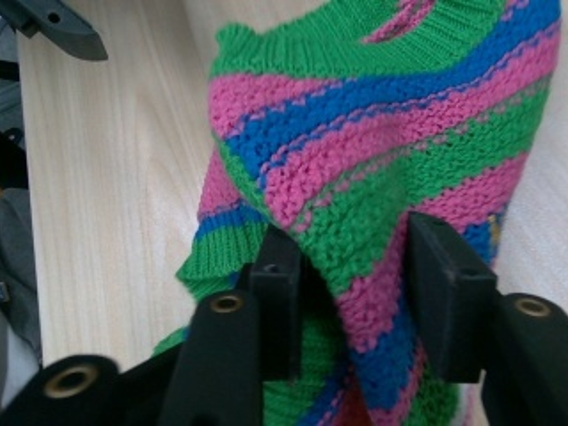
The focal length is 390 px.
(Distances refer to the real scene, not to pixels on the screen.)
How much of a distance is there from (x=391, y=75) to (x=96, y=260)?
14.9 cm

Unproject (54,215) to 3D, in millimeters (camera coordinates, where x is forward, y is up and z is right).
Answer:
(198, -1, -111)

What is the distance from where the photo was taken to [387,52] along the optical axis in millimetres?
147

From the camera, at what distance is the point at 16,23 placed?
0.138m

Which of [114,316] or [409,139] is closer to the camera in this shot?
[409,139]

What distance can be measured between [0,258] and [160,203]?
214 mm

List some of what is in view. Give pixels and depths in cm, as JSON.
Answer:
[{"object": "cloth", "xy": [359, 220], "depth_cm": 8.6}]

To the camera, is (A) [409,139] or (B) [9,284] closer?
(A) [409,139]

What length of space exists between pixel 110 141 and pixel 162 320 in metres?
0.098

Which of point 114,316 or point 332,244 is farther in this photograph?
point 114,316

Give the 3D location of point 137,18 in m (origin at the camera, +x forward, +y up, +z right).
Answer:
(0.229, 0.112, -0.083)

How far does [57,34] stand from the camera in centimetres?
13.2

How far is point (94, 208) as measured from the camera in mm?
192

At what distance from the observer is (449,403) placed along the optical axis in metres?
0.088

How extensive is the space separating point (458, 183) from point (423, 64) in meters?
0.053

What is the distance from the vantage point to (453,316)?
69mm

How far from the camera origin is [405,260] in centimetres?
9.3

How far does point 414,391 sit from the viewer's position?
0.086m
